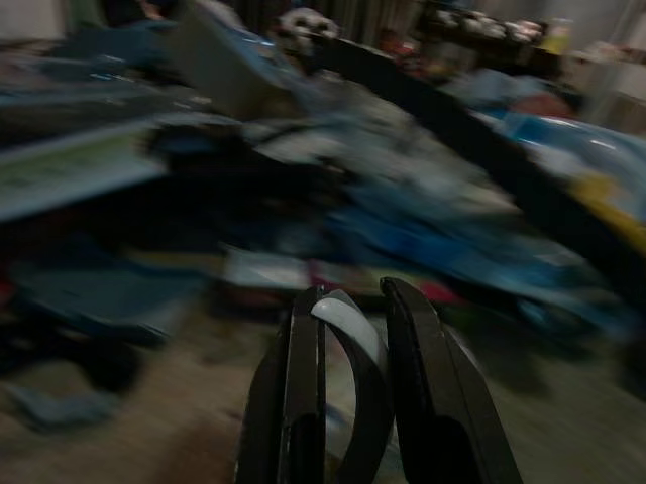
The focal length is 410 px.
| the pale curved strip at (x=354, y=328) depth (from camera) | 85 mm. |
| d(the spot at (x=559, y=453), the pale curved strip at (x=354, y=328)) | 147 mm. |
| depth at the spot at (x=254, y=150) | 218 mm. |
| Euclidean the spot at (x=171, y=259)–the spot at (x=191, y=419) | 87 mm. |
